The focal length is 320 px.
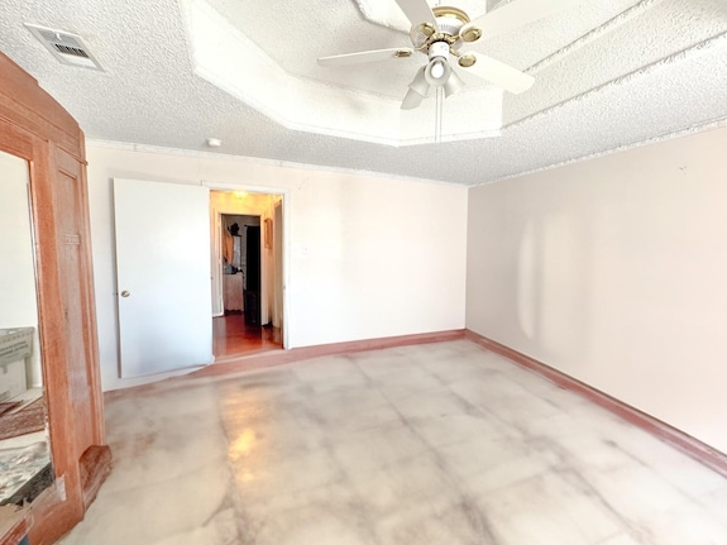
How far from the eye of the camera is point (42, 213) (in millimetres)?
1507

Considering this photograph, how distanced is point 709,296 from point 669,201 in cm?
76

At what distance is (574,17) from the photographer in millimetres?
1704

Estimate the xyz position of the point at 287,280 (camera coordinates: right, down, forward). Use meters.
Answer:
(-0.90, 0.09, 3.85)

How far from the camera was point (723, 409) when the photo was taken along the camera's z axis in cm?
218

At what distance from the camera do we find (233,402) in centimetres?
296

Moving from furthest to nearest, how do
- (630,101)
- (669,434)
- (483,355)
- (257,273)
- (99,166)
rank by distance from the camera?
(257,273) → (483,355) → (99,166) → (669,434) → (630,101)

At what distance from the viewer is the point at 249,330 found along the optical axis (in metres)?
5.09

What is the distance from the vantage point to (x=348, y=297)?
417 centimetres

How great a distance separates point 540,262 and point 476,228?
47.8 inches

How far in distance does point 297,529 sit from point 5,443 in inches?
53.6

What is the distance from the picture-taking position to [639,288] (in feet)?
8.84

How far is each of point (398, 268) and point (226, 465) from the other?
9.81ft

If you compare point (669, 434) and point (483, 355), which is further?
point (483, 355)

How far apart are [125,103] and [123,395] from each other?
8.40 feet

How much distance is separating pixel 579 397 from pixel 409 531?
234 cm

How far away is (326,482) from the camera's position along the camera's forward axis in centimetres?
200

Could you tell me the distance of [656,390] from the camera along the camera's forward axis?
2.57m

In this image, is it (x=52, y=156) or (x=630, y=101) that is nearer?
(x=52, y=156)

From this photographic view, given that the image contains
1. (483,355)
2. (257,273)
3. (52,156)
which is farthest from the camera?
(257,273)

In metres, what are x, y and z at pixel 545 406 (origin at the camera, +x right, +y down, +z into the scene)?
(1.67, 1.23, 2.92)

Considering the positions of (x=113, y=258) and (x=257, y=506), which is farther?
(x=113, y=258)

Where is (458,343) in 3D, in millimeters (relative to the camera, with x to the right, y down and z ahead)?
(1390, 1037, 4679)
